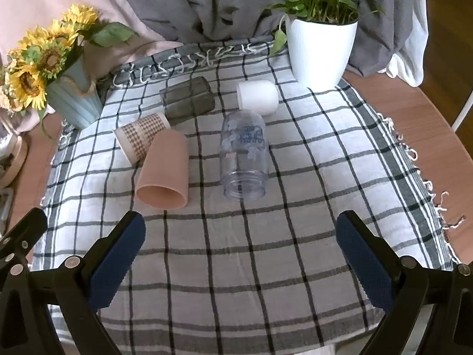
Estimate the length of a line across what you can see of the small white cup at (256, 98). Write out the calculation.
Physical size ≈ 7.0 cm
Endpoints: (237, 98), (278, 98)
Size in the image = 278 − 237 = 41 px
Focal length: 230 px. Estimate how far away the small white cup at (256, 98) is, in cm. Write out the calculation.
Depth = focal length × physical size ÷ size in the image = 230 × 7.0 ÷ 41 = 39.3 cm
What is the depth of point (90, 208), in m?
0.337
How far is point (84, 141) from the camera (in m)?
0.444
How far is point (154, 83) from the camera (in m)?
0.533
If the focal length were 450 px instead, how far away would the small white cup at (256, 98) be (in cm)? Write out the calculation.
Depth = focal length × physical size ÷ size in the image = 450 × 7.0 ÷ 41 = 76.8 cm
